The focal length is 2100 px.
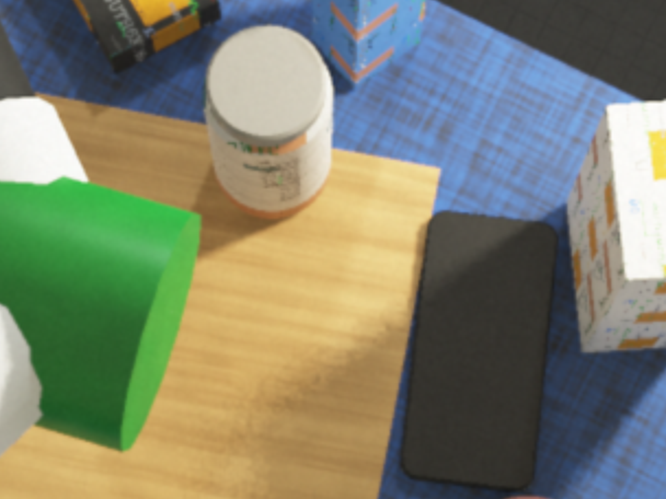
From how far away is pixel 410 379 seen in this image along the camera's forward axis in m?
1.170

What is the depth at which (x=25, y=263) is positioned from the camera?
2.676ft

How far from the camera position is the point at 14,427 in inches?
32.36

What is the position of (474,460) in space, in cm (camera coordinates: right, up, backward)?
(7.8, -11.6, -115.8)

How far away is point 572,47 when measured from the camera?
2.218m

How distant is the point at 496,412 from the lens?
45.85 inches

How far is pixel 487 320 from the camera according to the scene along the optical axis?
1.177 meters

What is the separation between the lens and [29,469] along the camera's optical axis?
1164 millimetres

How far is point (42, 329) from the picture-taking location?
814mm

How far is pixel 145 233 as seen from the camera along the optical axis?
0.827m
